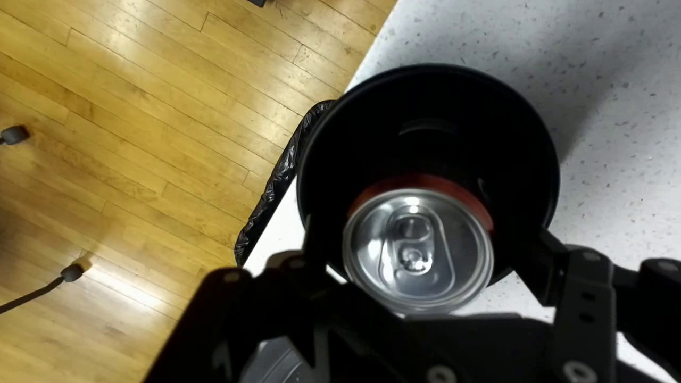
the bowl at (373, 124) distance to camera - 0.182 m
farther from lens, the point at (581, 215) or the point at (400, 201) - the point at (581, 215)
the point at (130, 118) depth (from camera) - 1.138 m
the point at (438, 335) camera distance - 0.090 m
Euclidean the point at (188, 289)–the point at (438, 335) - 1.429 m
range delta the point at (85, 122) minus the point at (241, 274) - 1.041 m
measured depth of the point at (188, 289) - 1.367 m
